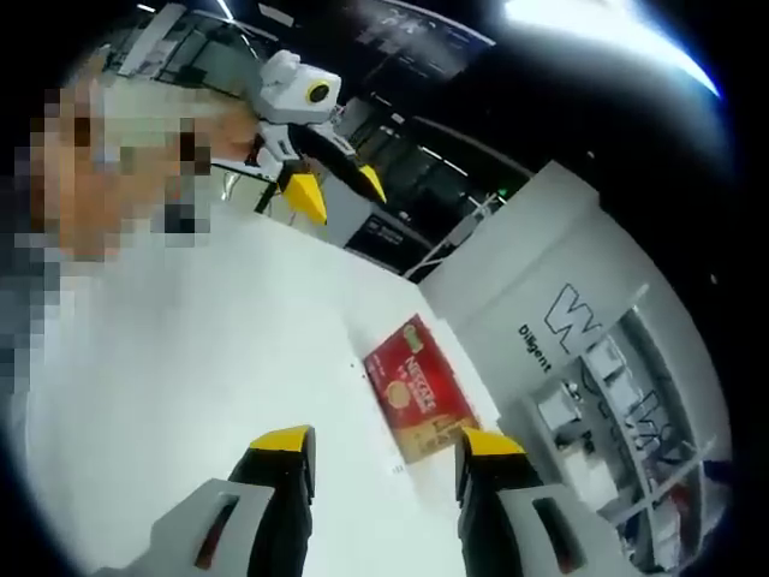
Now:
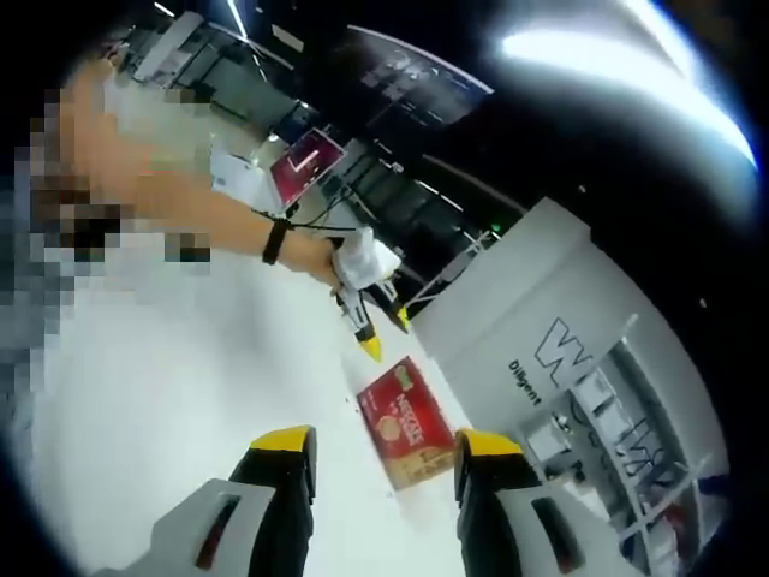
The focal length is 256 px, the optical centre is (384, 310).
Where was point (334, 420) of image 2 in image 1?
[338, 388]
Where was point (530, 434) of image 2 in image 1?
[541, 401]
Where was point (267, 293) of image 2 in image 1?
[264, 257]
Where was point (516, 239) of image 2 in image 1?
[523, 204]
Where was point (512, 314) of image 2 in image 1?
[521, 278]
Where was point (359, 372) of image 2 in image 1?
[366, 334]
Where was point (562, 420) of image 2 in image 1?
[573, 387]
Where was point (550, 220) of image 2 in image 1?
[558, 185]
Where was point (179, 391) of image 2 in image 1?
[168, 365]
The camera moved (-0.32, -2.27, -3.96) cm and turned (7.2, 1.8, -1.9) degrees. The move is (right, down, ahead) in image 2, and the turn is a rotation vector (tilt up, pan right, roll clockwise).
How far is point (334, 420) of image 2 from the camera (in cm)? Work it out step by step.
In image 1: (338, 388)
Lens distortion: too large to triangulate
Estimated depth ≈ 46.1 cm
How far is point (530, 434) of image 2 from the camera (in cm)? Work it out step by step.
In image 1: (541, 401)
Lens distortion: too large to triangulate
Estimated depth ≈ 158.1 cm
